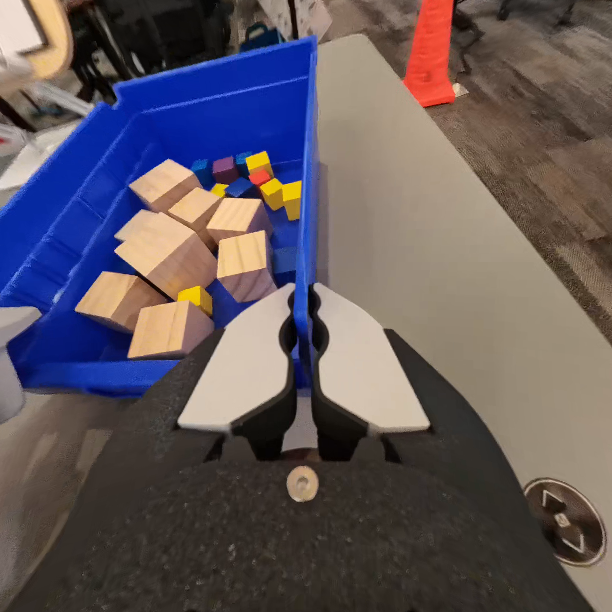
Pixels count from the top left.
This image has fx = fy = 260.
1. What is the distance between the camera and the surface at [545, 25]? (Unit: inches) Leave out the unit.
64.5
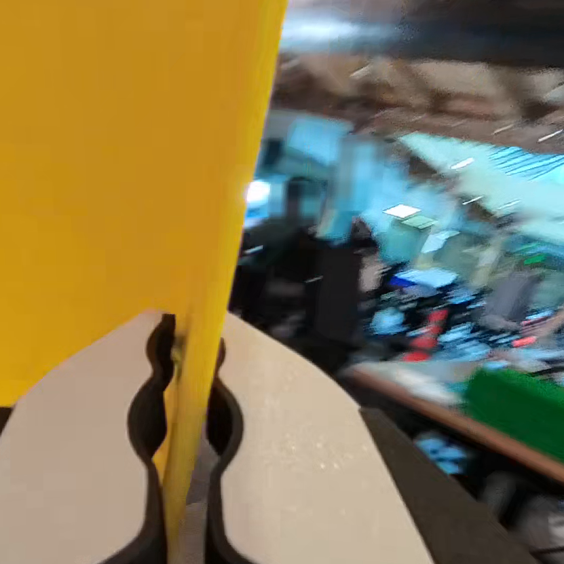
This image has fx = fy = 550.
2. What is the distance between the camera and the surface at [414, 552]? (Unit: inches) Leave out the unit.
2.8
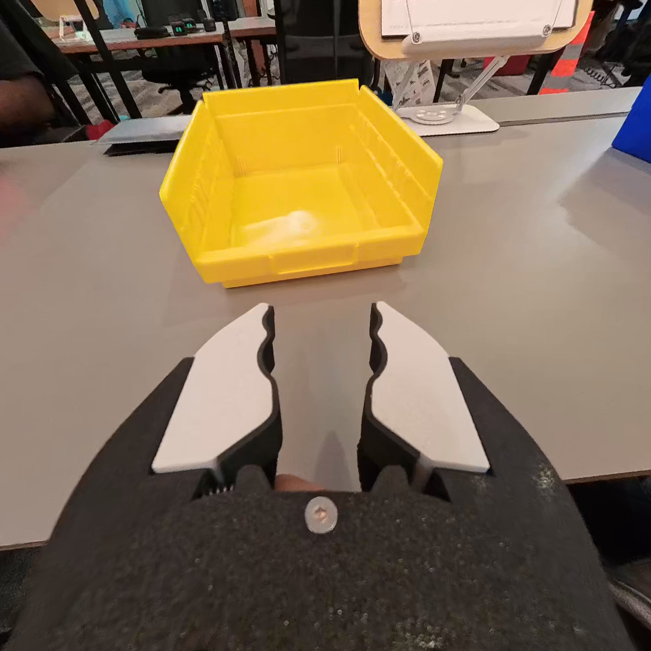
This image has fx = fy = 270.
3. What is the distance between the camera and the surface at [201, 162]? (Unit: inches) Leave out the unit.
11.3
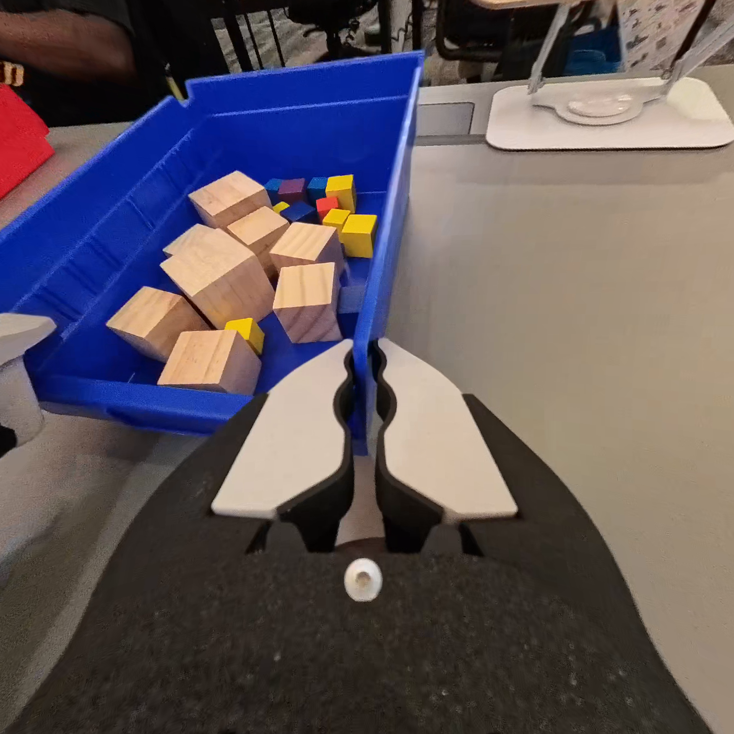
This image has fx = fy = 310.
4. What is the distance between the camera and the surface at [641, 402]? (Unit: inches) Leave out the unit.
6.9
